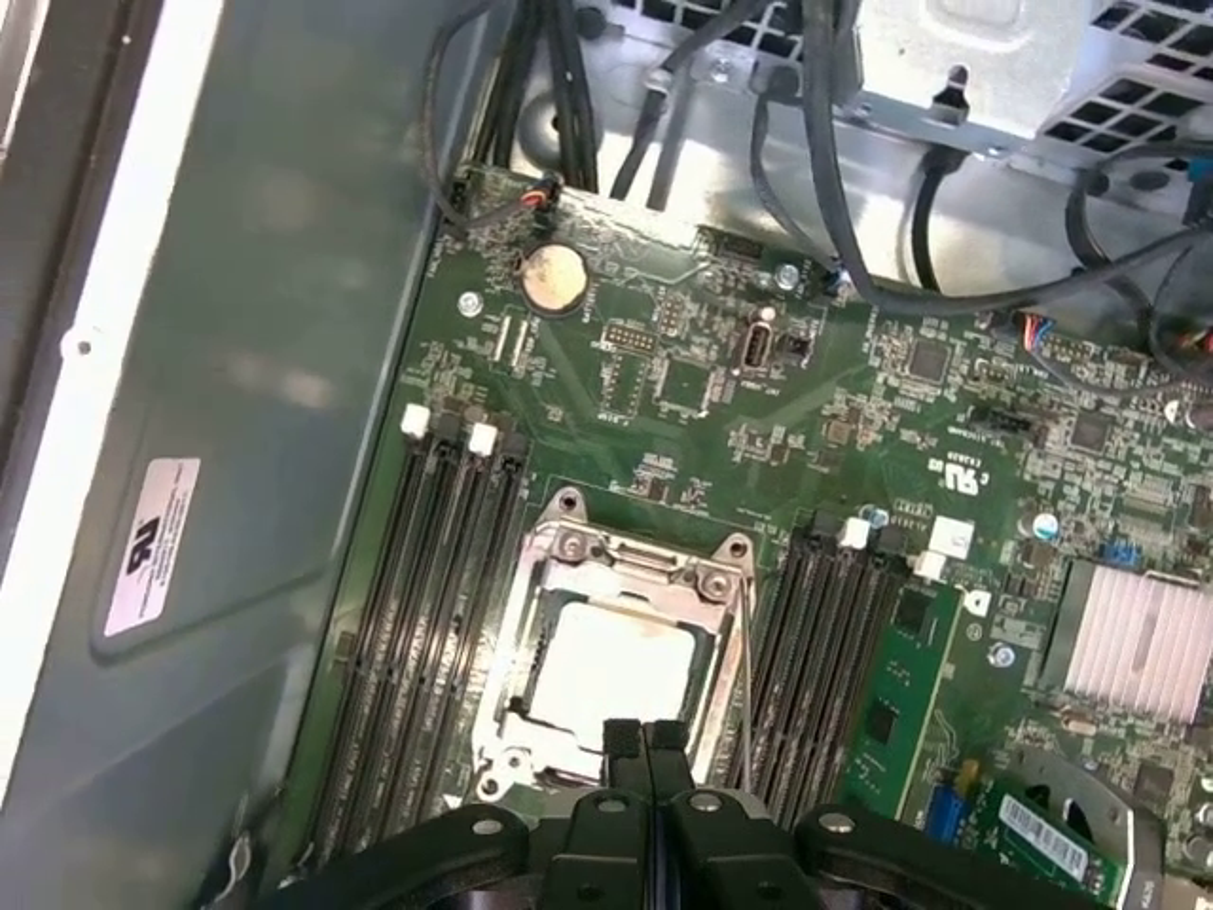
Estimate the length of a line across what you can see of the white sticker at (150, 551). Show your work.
Real size ≈ 3.0 cm
Edge pixels: (129, 630), (176, 459)
Apparent size = √((176 - 129)² + (630 - 459)²) = 177 px
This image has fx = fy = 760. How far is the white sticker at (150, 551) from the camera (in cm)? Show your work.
Distance from the camera = focal length × real size / apparent size = 760 × 3.0 / 177 = 12.9 cm
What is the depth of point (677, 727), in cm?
15.4
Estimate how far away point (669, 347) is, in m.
0.239
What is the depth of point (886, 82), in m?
0.158
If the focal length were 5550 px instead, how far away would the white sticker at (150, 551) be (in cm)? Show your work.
Distance from the camera = focal length × real size / apparent size = 5550 × 3.0 / 177 = 94.1 cm
